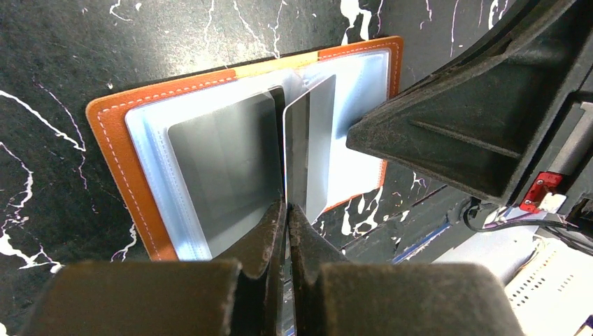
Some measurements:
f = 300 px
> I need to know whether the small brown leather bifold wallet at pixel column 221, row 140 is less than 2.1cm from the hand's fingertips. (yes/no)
No
